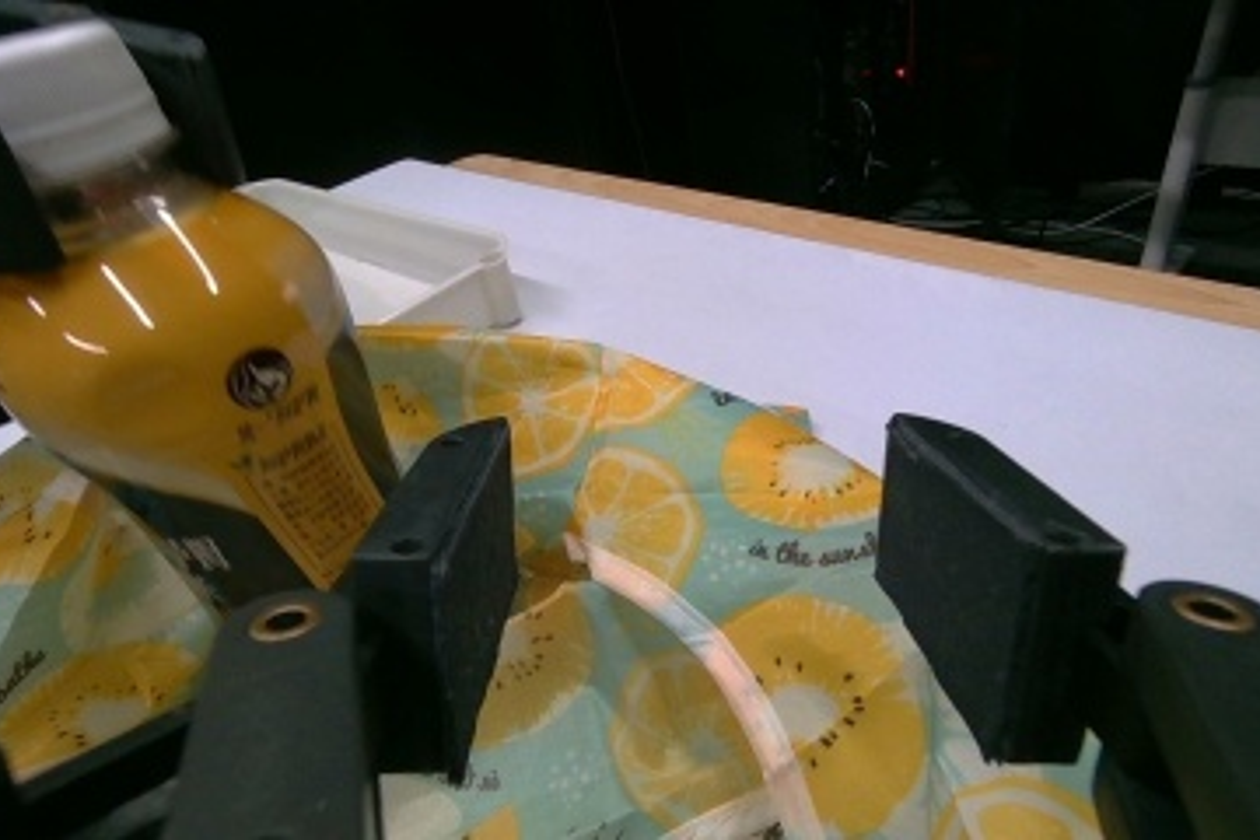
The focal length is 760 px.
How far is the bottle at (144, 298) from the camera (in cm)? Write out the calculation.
True span ≈ 5.2 cm
Endpoints: (16, 419), (251, 199)
Apparent span = sqrt((251 - 16)^2 + (419 - 199)^2) = 322 px
Depth = focal length * true span / apparent span = 760 * 5.2 / 322 = 12.3 cm
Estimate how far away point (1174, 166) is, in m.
1.383
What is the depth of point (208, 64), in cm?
12.5
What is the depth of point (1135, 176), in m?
1.765
